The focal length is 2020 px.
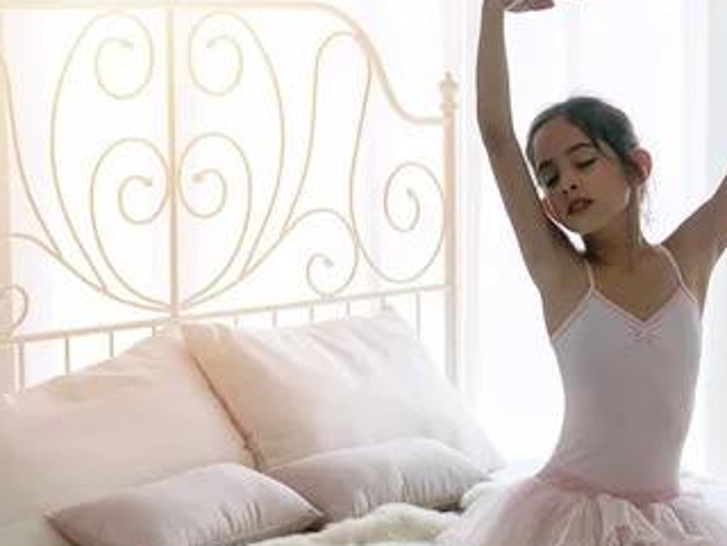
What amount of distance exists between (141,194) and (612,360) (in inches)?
79.3

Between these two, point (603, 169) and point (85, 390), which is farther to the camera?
point (85, 390)

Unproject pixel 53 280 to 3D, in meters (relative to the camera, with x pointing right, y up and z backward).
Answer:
(-0.65, -0.02, -4.27)

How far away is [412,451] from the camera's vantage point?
3.22 metres

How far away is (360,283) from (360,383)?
1.11 m

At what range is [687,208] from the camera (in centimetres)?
398

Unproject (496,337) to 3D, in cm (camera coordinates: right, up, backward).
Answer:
(28, -14, -432)

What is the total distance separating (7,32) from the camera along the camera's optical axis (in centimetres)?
411

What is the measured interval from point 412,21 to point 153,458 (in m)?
1.61

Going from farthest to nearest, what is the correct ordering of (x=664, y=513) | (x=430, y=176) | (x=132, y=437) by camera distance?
(x=430, y=176) → (x=132, y=437) → (x=664, y=513)

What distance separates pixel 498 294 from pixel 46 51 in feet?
3.53

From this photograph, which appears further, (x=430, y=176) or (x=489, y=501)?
(x=430, y=176)

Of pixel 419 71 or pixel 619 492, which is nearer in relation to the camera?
pixel 619 492

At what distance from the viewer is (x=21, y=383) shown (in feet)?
10.8

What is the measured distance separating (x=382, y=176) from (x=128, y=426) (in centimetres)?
143

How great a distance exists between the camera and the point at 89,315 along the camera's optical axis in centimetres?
438

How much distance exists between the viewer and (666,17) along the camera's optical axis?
3990 mm

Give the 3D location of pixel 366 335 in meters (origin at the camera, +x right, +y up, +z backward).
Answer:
(0.01, -0.11, -3.51)

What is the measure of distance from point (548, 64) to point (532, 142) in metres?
1.57

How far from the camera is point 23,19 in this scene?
13.6 feet

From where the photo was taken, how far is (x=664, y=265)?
105 inches

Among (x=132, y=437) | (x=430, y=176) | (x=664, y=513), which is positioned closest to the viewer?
(x=664, y=513)

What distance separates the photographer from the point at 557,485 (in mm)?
2552
